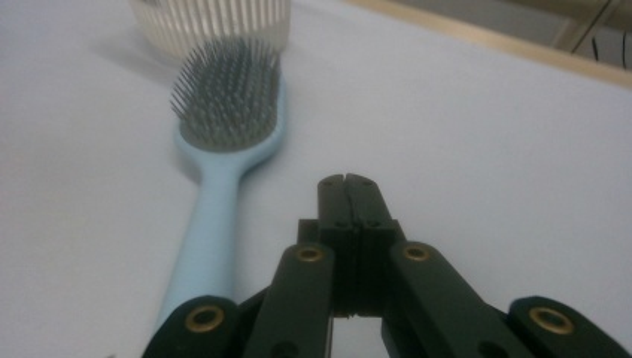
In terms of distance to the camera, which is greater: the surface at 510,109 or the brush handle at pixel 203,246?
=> The surface at 510,109 is deeper.
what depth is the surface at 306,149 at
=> The depth is 0.23 m.
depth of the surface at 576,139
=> About 0.25 m from the camera.
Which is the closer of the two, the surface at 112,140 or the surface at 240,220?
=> Should be the surface at 240,220.
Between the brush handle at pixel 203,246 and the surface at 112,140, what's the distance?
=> Just about 0.13 m.
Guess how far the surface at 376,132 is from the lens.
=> Looks like 0.24 m.
